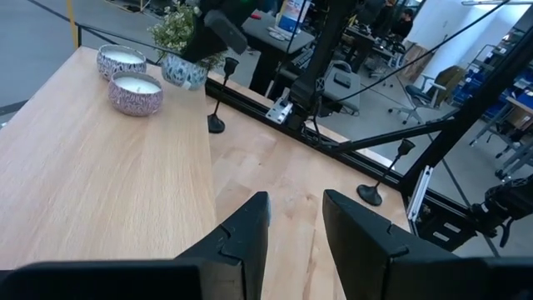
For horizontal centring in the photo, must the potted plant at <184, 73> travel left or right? Right
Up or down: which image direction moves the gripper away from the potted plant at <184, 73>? Down
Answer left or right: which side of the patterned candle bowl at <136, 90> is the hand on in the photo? Right
